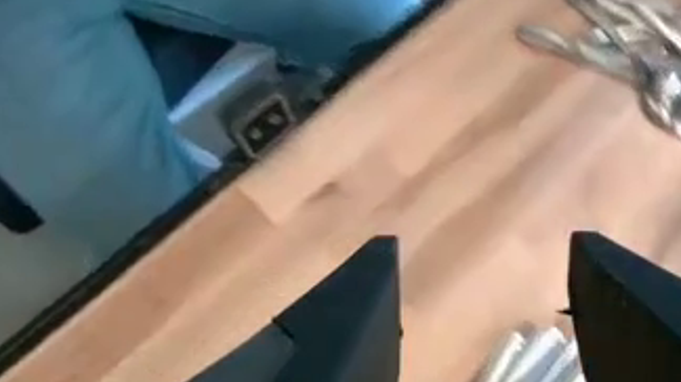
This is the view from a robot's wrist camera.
1. What's the 3D distance point (488,82) to point (133,181)?
about 42 cm
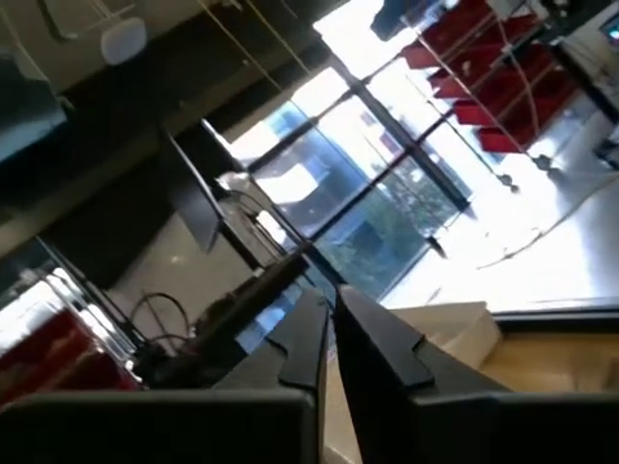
2. What's the 3D distance point (324,230) to point (342,181)?
about 51 cm
